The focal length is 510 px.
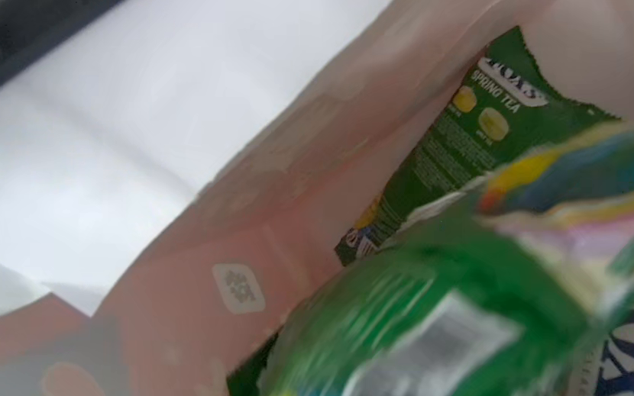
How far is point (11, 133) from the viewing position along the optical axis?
0.088m

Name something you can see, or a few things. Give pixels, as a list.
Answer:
- green snack packet (401, 364)

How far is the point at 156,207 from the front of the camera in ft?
0.304

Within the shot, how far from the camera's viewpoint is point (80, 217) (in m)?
0.094

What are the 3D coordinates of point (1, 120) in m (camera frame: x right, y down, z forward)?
(-0.052, -0.012, 0.086)

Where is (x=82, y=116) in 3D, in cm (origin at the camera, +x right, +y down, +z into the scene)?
(-3.9, -1.3, 8.7)

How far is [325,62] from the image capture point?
8.6 cm

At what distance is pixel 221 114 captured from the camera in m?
0.088

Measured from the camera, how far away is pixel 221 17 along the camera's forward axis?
0.082m

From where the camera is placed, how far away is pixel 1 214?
0.308 ft

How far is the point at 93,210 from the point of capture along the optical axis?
9.4 centimetres

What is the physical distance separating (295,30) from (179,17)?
0.018 meters
